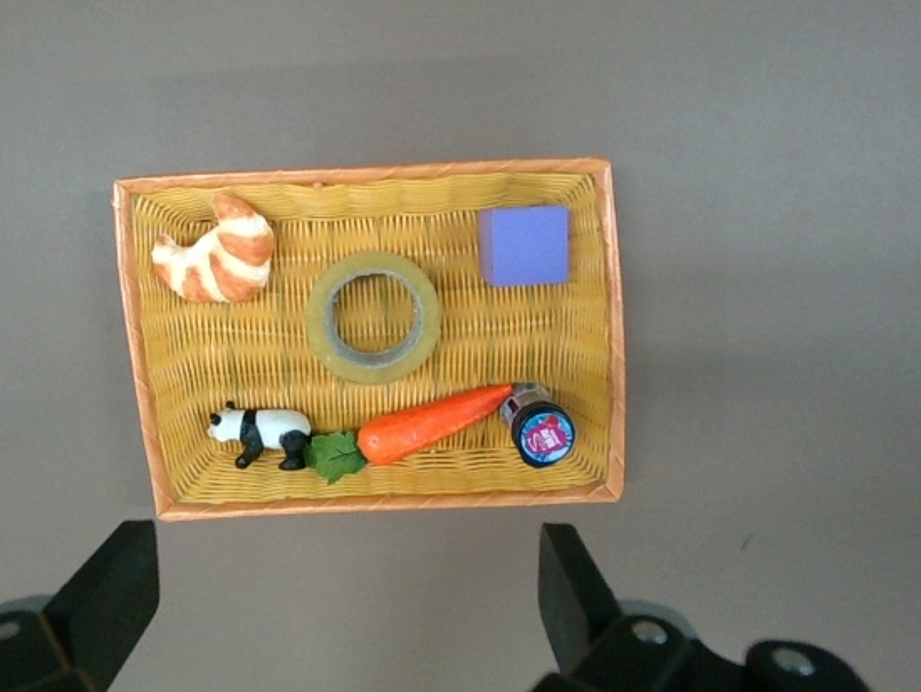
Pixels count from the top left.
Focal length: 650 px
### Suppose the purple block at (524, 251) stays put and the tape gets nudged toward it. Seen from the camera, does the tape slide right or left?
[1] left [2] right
[2]

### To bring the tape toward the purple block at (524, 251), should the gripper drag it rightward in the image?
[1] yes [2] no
[1]

